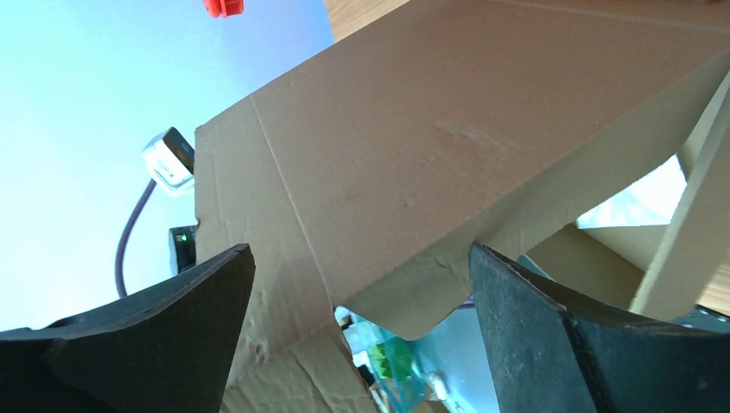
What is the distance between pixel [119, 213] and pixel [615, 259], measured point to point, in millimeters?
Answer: It's about 764 mm.
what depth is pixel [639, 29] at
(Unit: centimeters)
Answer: Estimated at 16.1 cm.
